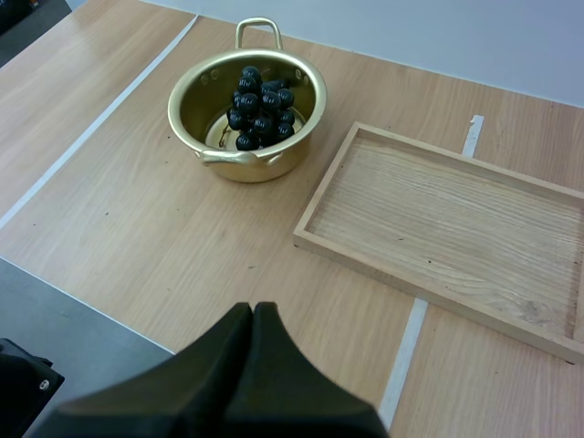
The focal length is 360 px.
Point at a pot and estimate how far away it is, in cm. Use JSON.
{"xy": [199, 102], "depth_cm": 41.2}
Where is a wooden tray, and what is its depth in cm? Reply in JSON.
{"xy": [481, 239], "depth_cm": 34.2}
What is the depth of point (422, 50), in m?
0.457
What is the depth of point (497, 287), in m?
0.318
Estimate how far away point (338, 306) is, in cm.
32.7
